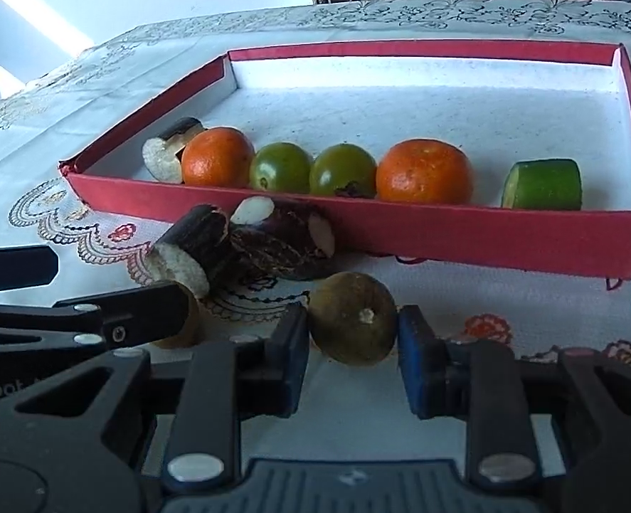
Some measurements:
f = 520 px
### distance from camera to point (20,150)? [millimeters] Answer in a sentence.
Relative to the camera, point (20,150) sits at a depth of 457 millimeters.

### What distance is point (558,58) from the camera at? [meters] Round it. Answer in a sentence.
From the viewpoint of this photo, point (558,58) is 0.31 meters away.

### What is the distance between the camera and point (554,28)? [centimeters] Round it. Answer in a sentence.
Measured from the camera, point (554,28) is 43 centimeters away.

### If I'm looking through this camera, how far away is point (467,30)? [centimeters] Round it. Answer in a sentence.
The depth of point (467,30) is 46 centimeters.

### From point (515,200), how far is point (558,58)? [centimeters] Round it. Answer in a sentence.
The distance from point (515,200) to point (558,58) is 17 centimeters.

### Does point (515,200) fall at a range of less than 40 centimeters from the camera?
yes

